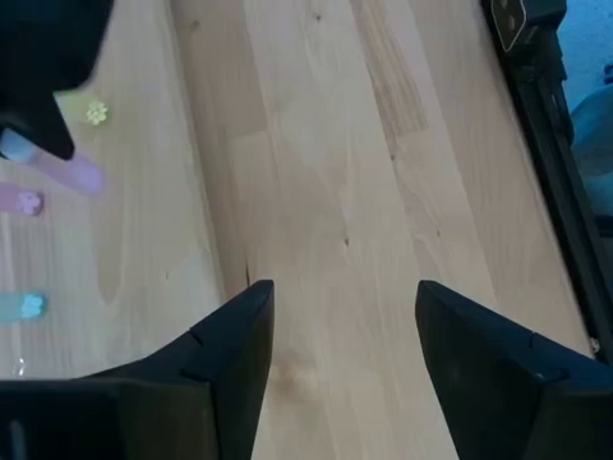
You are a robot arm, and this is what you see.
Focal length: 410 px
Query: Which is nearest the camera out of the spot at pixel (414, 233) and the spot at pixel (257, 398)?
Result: The spot at pixel (257, 398)
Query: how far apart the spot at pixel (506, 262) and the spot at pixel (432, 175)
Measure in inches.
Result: 3.3 inches
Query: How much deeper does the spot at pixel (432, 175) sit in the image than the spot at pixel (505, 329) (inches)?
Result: 9.6 inches
